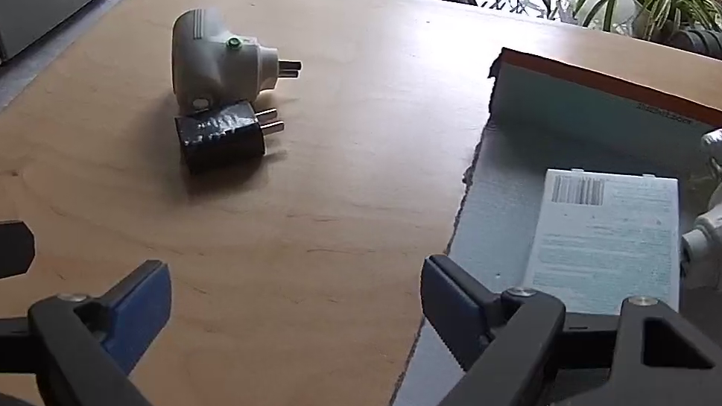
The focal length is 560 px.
Pick the nearer of the barcode and the black plug adapter.
A: the black plug adapter
B: the barcode
B
Give an estimate of the distance between the black plug adapter at pixel x=227, y=135 and the barcode at pixel x=571, y=189.
A: 180 mm
B: 639 mm
C: 96 mm
D: 340 mm
A
the black plug adapter broader than 50 mm
A: Yes
B: No
B
Looking at this picture, how long is the black plug adapter?
A: 60 mm
B: 102 mm
A
